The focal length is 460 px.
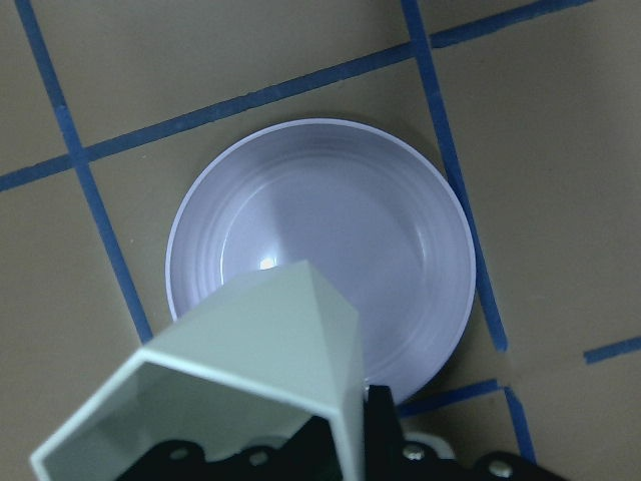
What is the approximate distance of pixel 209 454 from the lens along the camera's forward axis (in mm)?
173

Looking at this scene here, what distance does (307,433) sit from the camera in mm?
118

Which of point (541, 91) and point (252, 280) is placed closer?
point (252, 280)

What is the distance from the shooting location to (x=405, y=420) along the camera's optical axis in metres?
0.341

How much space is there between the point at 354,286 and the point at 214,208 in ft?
0.354

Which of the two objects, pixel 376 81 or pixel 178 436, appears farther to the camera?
pixel 376 81

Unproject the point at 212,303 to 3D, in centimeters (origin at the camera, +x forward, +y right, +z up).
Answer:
(22.4, -5.4, -3.1)

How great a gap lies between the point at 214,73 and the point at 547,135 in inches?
8.78

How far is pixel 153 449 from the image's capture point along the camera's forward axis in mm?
109

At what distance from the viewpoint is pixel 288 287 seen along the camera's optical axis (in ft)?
0.733

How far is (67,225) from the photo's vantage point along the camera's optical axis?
1.046 feet

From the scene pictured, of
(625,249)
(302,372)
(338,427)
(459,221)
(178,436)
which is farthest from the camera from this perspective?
(625,249)

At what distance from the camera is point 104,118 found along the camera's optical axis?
307 millimetres

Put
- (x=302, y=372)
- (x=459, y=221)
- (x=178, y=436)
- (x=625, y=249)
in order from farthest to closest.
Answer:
(x=625, y=249) → (x=459, y=221) → (x=178, y=436) → (x=302, y=372)

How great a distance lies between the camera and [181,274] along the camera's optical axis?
0.307m

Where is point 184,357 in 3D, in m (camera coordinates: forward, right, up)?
(0.161, -0.049, -0.041)

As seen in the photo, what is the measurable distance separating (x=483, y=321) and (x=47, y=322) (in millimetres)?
310

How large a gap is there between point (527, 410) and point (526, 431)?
0.055ft

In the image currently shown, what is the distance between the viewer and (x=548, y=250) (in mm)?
320

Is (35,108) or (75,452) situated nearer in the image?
(75,452)

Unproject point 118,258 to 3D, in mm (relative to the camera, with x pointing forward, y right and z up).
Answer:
(323, -144, -13)

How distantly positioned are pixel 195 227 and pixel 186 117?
0.073m

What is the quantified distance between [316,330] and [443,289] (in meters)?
0.160
